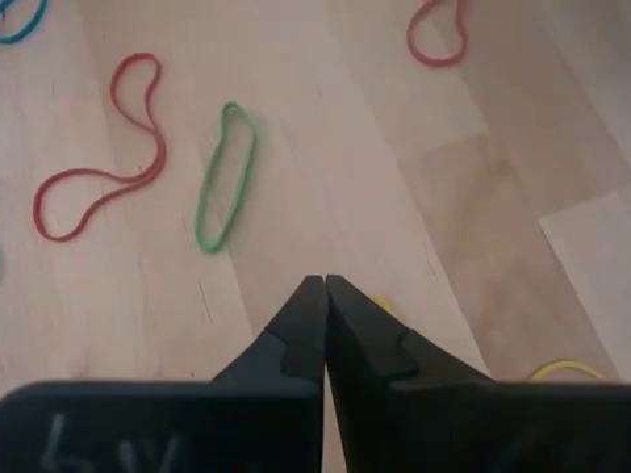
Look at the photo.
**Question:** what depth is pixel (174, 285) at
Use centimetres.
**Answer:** ~20.8 centimetres

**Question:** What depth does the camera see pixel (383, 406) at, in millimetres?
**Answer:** ~64 millimetres

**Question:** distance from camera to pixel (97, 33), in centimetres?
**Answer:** ~24.9 centimetres

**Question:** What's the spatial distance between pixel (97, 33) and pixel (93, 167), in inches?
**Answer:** ~3.5 inches

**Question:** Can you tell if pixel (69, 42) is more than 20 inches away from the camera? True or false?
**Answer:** false

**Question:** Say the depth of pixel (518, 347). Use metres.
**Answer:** ~0.191 metres

